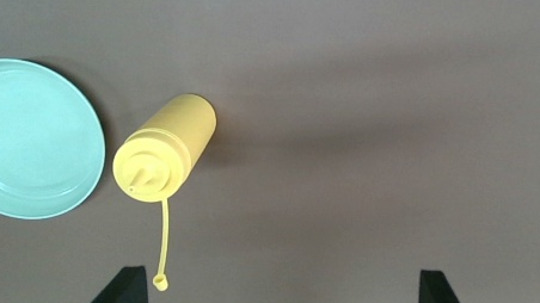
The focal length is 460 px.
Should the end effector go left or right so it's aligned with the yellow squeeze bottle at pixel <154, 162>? Pretty sure it's left.
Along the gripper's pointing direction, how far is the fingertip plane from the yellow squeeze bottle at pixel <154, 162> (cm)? Approximately 23.4 centimetres.
